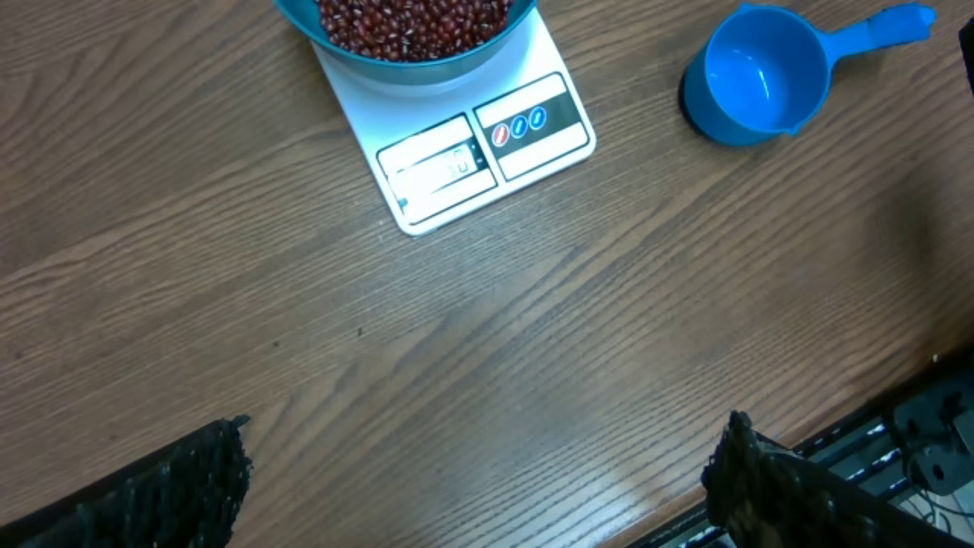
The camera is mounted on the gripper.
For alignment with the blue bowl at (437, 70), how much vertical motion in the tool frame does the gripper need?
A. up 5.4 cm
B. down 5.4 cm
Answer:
A. up 5.4 cm
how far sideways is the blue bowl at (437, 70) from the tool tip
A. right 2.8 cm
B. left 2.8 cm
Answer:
B. left 2.8 cm
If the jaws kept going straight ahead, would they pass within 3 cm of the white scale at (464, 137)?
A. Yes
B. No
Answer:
A. Yes
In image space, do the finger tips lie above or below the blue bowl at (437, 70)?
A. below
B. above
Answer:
A. below
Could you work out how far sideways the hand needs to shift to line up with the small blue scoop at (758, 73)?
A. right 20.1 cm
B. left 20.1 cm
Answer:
A. right 20.1 cm
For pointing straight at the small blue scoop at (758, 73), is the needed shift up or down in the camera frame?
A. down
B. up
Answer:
B. up
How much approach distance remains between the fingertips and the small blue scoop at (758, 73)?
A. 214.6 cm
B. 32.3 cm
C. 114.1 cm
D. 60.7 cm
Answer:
B. 32.3 cm
